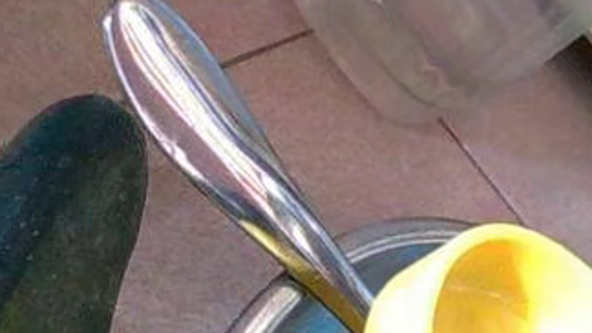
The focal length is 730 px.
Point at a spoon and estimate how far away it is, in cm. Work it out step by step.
Pixel: (227, 160)
Edges: (201, 193), (269, 146)
Size in the image = sqrt((269 - 201)^2 + (193 - 146)^2) = 83 px
True size: about 1.4 cm
Distance = focal length * true size / size in the image = 730 * 1.4 / 83 = 12.3 cm
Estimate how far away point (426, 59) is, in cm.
22.2
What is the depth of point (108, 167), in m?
0.084
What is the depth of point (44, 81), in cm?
16.2
